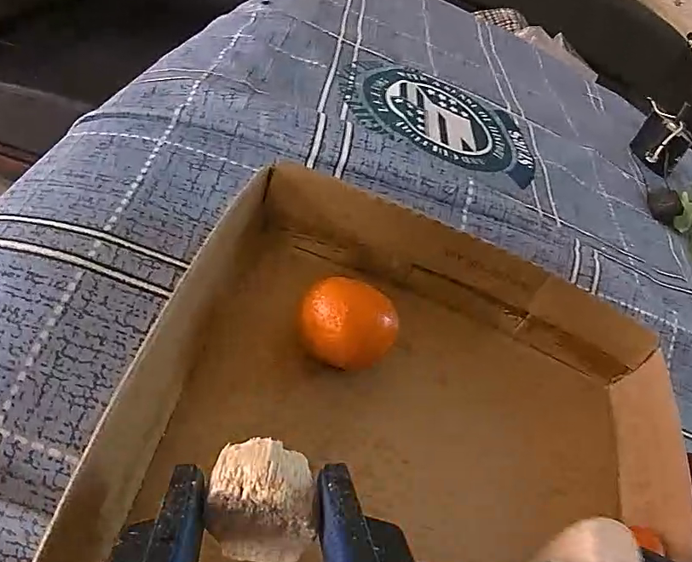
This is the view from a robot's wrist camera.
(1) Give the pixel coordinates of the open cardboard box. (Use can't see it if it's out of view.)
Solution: (434,249)
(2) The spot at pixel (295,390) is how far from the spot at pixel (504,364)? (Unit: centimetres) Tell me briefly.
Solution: Roughly 9.9 cm.
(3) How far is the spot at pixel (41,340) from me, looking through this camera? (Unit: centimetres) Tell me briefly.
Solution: Estimated at 15.0 cm.
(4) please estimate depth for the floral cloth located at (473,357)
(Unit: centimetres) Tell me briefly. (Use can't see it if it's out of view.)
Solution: can't see it
